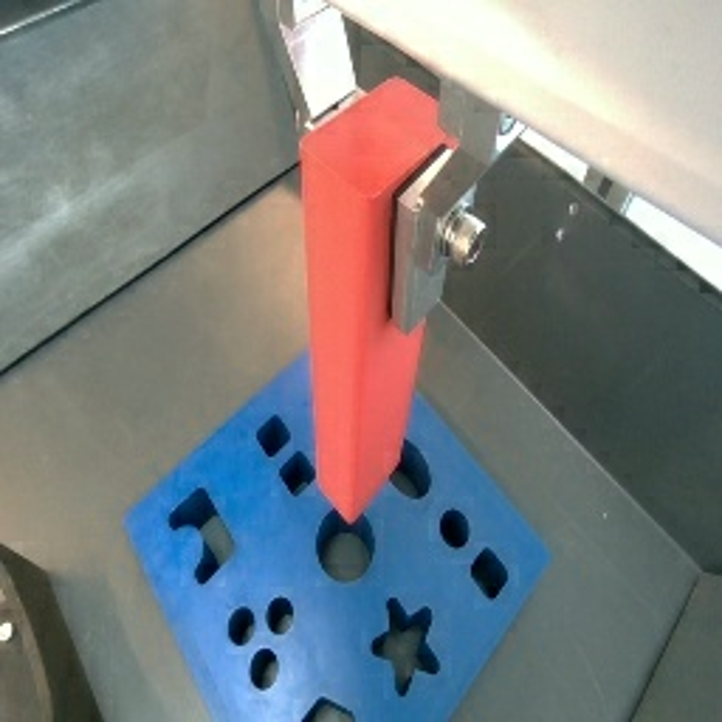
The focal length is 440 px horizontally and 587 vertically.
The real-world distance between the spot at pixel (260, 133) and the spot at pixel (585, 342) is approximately 41 cm.
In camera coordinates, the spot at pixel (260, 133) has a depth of 54 cm.
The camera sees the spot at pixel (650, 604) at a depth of 35 cm.
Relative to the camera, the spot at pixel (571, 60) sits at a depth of 7 cm.
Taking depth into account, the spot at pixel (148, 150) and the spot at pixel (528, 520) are 47 cm apart.
